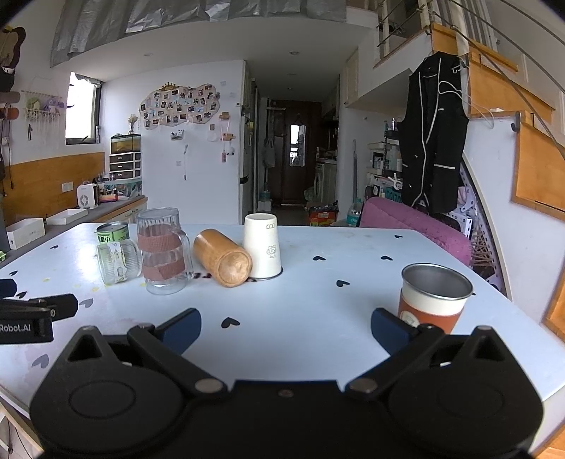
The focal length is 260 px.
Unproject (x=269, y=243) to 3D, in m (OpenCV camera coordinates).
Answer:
(-0.033, -0.003, 0.452)

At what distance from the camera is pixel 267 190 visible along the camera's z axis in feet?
14.513

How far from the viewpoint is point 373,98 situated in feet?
5.777

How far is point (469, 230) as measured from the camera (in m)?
0.729

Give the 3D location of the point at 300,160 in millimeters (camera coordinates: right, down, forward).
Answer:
(215, -1499, 4483)

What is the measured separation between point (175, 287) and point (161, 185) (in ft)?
8.463

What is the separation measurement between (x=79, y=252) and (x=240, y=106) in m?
2.307

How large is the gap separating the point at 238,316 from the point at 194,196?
2540mm

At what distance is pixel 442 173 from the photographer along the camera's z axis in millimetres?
801

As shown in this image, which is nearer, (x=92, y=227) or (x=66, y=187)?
(x=92, y=227)

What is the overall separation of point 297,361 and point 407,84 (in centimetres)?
161.0

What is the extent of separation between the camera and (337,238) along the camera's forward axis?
0.690 m

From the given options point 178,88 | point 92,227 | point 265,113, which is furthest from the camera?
point 265,113

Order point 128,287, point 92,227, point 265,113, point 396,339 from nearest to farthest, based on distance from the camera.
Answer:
point 396,339 < point 128,287 < point 92,227 < point 265,113

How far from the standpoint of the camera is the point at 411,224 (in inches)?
34.66

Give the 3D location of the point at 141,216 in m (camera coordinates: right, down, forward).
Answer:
(-0.225, -0.043, 0.358)

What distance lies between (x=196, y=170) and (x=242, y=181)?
504 mm

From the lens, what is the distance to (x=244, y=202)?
2870mm

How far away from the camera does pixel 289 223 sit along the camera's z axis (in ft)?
11.793

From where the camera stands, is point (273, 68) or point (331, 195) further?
point (331, 195)

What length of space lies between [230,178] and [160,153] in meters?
0.834

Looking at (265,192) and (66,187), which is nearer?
(66,187)

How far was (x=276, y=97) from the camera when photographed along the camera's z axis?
3.915m
